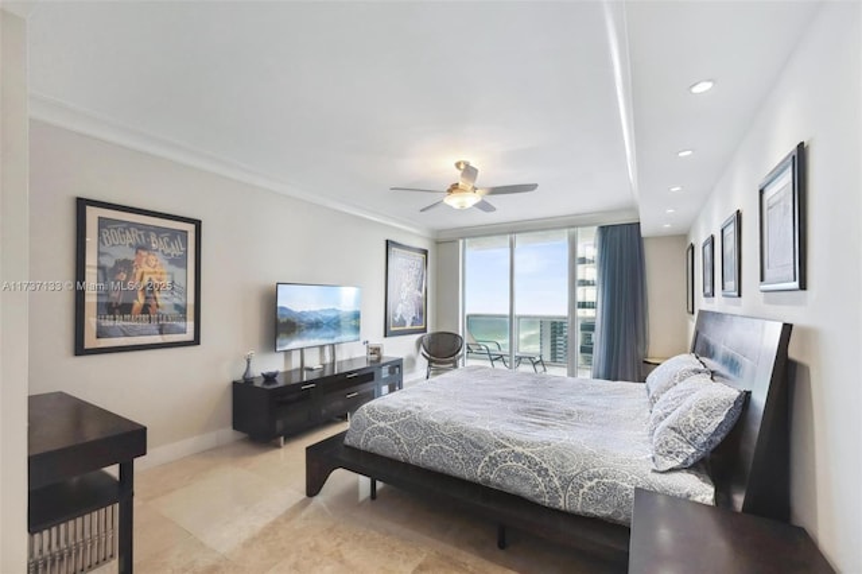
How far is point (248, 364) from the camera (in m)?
3.639
